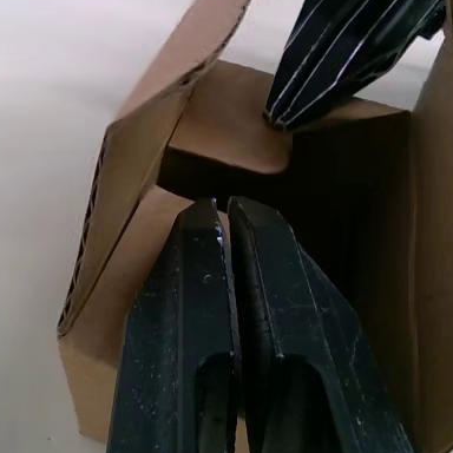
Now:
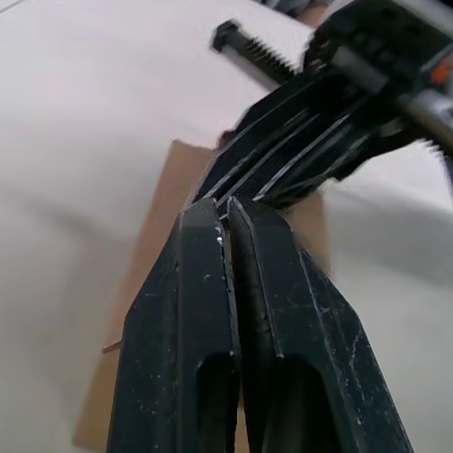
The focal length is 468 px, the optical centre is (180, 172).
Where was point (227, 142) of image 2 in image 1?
moved
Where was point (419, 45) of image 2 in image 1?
out of view
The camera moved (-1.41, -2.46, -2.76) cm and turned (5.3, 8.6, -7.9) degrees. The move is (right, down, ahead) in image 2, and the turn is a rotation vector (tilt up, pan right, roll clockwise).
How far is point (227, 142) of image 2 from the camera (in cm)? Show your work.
Match in image 1: it moved, so can't triangulate
Depth ~ 13.0 cm
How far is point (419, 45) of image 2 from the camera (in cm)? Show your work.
Match in image 1: out of view, so can't triangulate
Depth ~ 14.1 cm
